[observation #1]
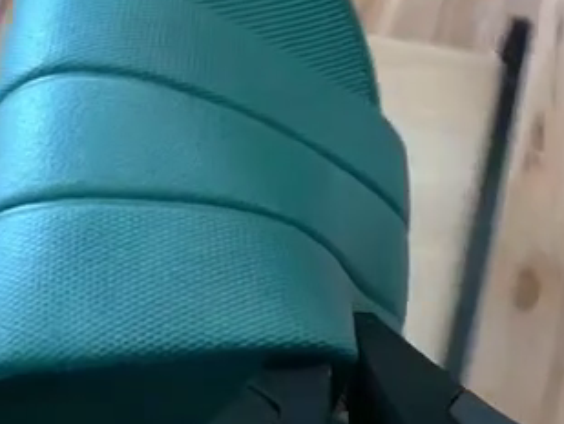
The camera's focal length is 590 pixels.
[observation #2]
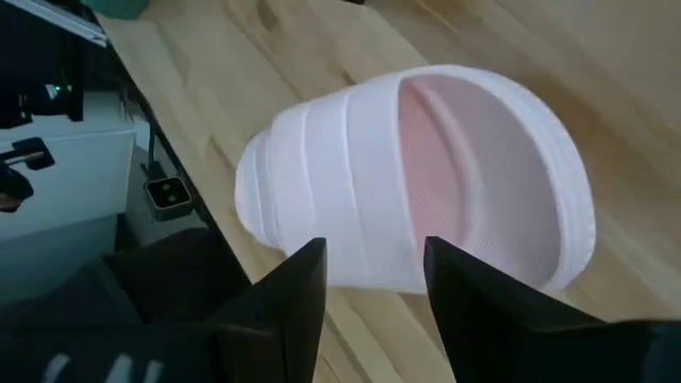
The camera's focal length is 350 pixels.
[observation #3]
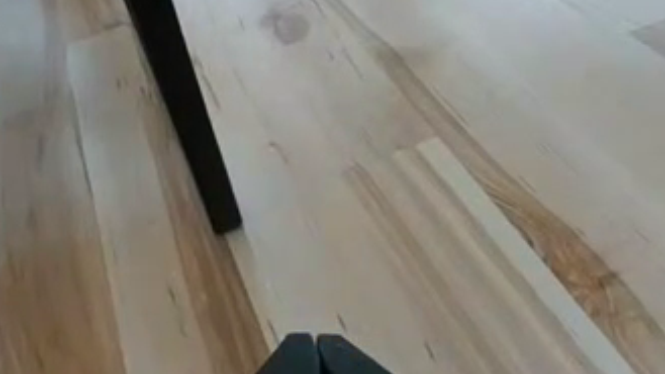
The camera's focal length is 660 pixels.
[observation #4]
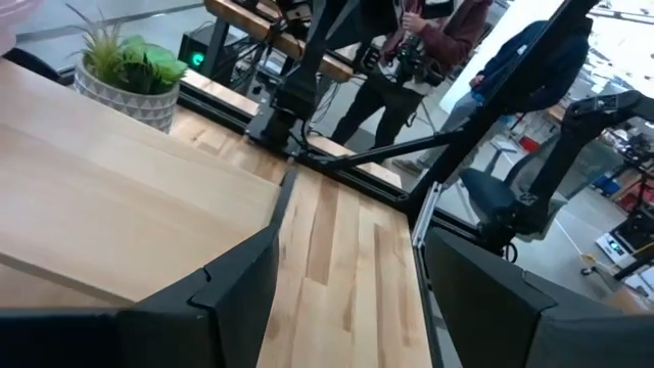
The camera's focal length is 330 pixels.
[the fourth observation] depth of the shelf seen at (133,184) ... 29.8 cm.
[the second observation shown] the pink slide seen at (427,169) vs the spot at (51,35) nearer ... The pink slide seen at (427,169).
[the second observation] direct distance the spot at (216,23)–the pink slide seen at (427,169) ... 29.5 cm.
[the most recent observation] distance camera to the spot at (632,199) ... 488.6 cm.
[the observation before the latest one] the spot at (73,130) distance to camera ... 29.5 cm.
